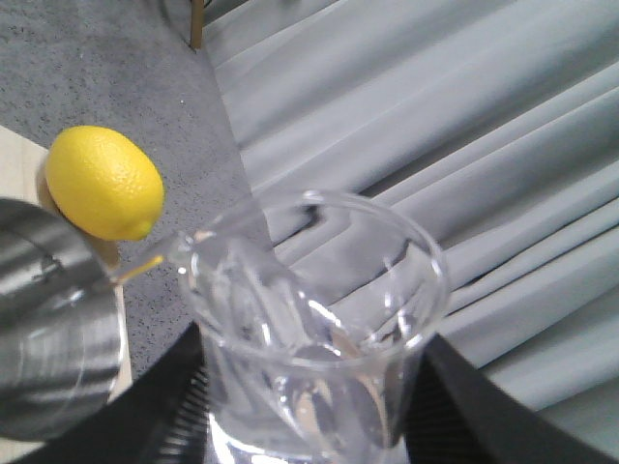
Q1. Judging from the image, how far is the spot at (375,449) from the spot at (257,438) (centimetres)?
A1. 1.7

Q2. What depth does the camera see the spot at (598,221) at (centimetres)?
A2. 50.8

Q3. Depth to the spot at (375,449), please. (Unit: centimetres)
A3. 7.0

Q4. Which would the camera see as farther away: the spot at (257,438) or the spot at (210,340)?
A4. spot at (210,340)

